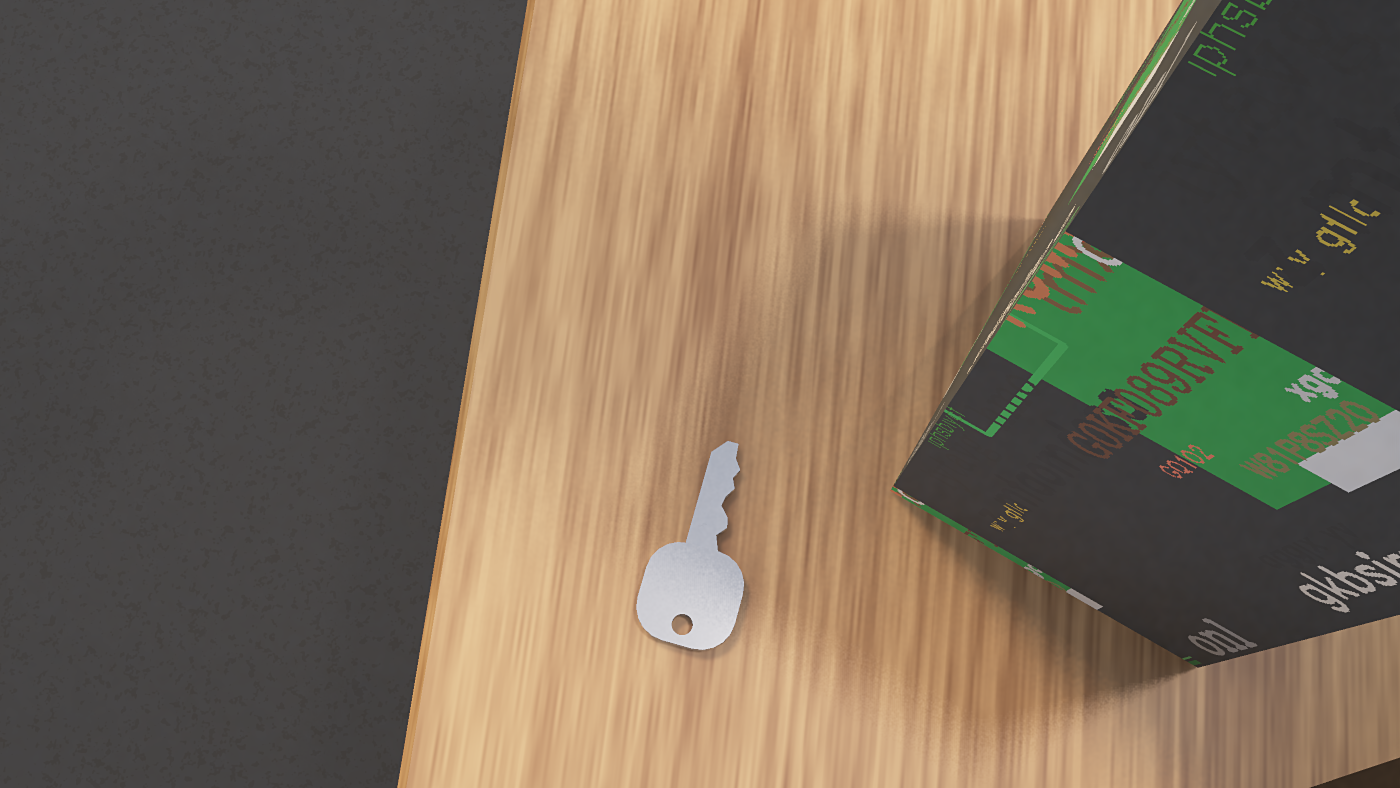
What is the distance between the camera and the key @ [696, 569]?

0.274 m.

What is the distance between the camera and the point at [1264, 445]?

0.173 m.

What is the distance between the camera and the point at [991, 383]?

0.203 m.

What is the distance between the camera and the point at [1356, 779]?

0.258 m.

